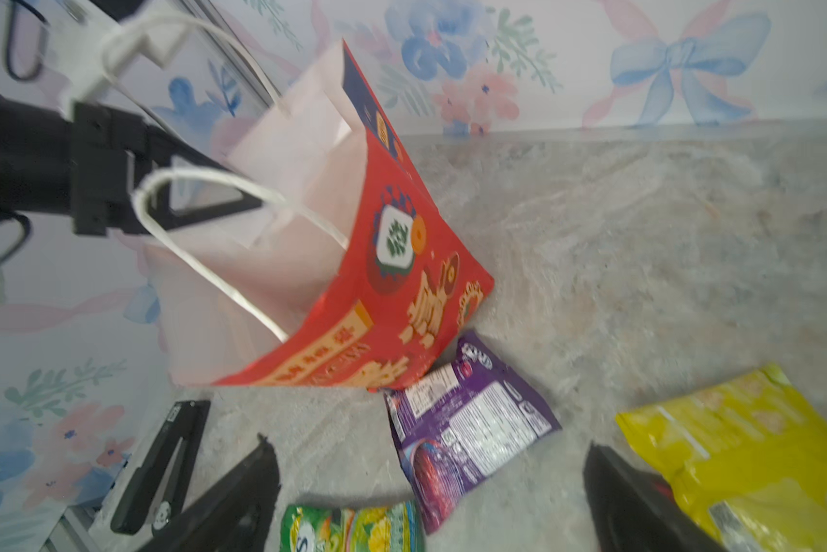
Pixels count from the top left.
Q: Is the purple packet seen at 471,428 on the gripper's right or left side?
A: right
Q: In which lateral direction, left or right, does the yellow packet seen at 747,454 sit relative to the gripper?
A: right
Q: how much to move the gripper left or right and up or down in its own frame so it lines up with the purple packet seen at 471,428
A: 3.9 cm right, 17.1 cm down
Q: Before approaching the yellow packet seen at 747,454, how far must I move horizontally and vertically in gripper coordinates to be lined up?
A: 22.4 cm right, 12.0 cm down
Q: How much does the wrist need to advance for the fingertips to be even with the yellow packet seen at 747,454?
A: 8.9 cm
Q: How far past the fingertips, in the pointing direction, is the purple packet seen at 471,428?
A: 15.3 cm
